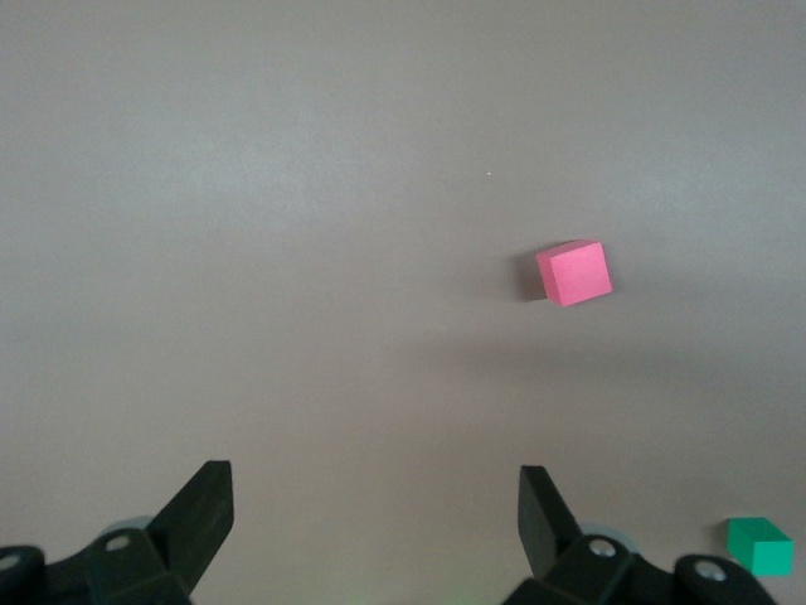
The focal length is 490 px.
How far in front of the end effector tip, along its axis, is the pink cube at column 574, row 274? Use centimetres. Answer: 39.2 cm
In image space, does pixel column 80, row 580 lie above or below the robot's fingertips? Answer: below
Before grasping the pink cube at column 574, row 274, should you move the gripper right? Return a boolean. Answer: true
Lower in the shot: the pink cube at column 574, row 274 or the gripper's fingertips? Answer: the gripper's fingertips
